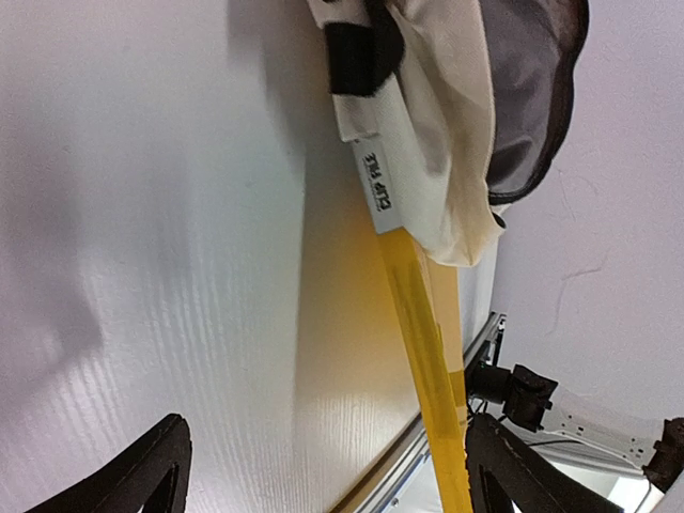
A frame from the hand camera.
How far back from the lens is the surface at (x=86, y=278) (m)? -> 0.102m
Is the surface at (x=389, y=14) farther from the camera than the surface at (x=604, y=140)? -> no
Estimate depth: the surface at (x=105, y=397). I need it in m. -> 0.110m
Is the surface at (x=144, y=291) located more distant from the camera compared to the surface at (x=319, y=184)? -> no
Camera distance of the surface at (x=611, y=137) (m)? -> 0.510m
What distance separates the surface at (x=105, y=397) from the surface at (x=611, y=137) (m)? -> 0.764m
